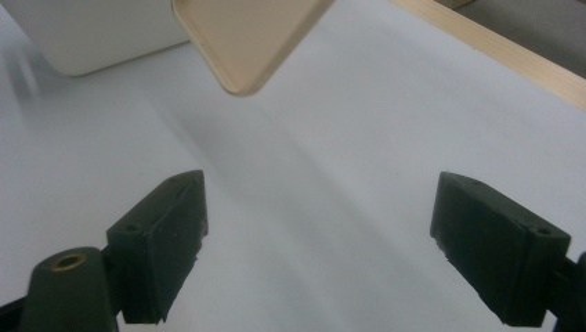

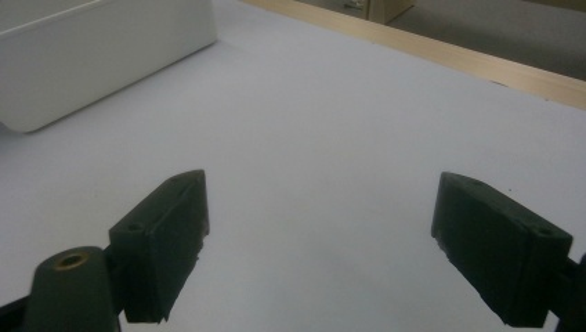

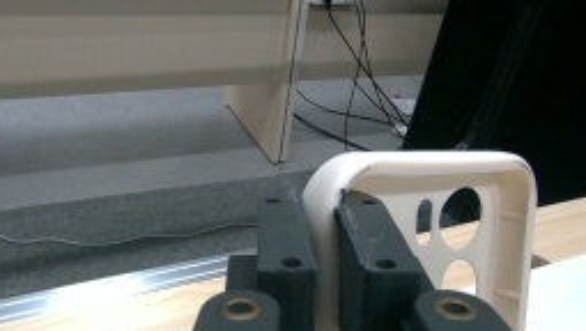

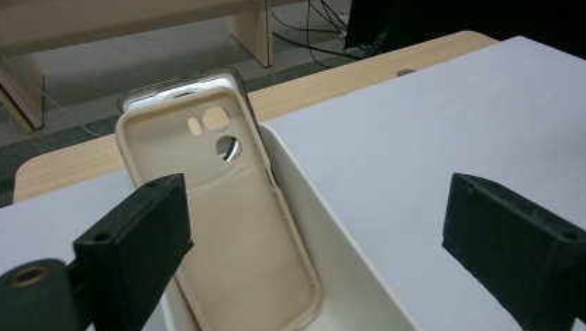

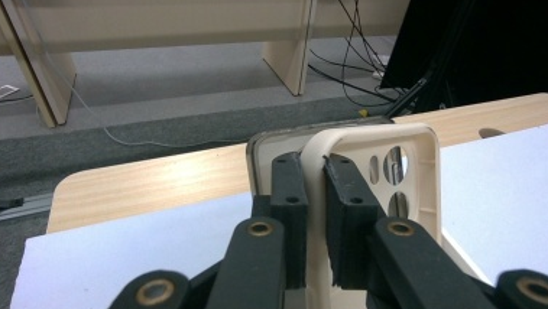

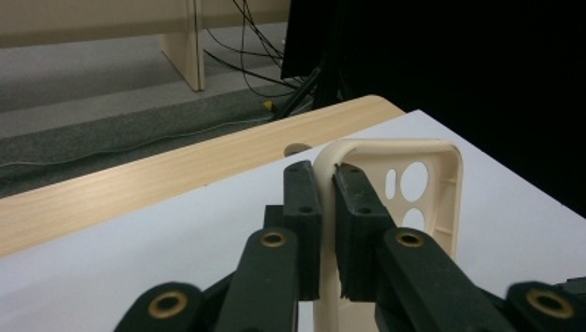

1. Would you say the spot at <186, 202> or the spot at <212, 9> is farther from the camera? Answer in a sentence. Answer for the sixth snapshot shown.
The spot at <212, 9> is the more distant one.
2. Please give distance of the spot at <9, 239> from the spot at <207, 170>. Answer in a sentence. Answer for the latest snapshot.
It comes to 8.2 in.
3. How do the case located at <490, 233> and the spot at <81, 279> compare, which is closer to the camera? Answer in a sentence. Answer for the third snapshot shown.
The case located at <490, 233> is the nearer one.
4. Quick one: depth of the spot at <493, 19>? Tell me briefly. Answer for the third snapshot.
Close to 55.2 in.
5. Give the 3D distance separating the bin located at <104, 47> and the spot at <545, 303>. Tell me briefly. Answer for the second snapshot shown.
About 15.3 in, straight-line.
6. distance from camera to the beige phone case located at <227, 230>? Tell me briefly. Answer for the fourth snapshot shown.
8.0 in.
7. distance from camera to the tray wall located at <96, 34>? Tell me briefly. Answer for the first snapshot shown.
Roughly 10.1 in from the viewpoint.
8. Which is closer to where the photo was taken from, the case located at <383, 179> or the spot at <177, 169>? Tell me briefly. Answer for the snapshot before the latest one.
The case located at <383, 179>.
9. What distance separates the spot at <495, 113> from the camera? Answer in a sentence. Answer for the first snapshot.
It's about 10.8 in away.
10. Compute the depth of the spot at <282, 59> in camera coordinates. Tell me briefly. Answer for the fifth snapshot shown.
Approximately 72.5 in.
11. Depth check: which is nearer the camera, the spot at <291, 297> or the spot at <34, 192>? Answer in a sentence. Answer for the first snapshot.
The nearer one is the spot at <291, 297>.
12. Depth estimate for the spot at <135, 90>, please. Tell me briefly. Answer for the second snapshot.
13.9 in, roughly.
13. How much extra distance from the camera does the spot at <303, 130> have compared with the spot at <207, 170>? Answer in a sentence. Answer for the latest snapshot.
I'd say 3.5 in.
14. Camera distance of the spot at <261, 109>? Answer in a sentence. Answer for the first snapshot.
I'd say 10.4 in.
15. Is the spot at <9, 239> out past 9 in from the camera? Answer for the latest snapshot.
yes
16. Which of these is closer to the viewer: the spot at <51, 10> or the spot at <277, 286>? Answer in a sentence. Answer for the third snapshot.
That's the spot at <277, 286>.
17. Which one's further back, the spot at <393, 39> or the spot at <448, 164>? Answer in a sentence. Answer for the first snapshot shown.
The spot at <393, 39> is further.
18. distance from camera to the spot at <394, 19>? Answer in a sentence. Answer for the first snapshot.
The camera is 14.3 in from the spot at <394, 19>.
